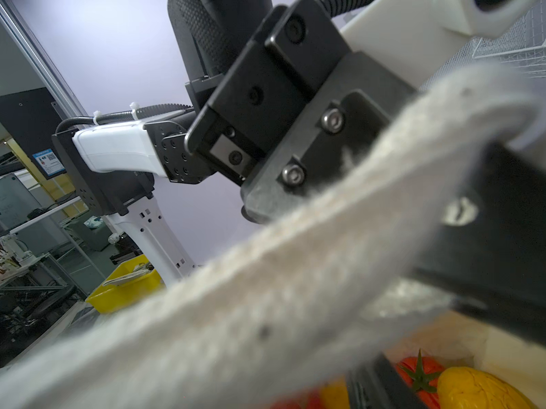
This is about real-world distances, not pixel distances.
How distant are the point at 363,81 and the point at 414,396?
8.3 cm

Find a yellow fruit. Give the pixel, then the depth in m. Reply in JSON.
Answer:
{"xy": [477, 389], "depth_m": 0.204}

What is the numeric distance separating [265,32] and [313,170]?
5.0 cm

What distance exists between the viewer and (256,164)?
0.10 m

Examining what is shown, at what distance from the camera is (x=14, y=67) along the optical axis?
0.69 m

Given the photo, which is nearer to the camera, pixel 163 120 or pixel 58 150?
pixel 163 120

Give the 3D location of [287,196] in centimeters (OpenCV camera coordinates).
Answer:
(0.5, -0.2, 7.3)

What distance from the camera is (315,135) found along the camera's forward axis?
0.244 ft

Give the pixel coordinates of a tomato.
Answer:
[417,372]

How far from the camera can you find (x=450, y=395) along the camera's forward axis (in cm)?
21.3

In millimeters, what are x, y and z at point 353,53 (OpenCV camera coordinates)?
(28, -50, 78)

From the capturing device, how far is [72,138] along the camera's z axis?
317 millimetres

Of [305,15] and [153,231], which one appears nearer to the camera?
[305,15]

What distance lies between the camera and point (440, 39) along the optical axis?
0.307ft

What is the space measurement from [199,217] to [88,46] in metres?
0.53

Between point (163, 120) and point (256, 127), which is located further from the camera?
point (163, 120)

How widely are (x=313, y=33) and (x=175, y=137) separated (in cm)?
17.4

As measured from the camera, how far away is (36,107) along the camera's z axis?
2.369ft

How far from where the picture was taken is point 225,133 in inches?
3.58
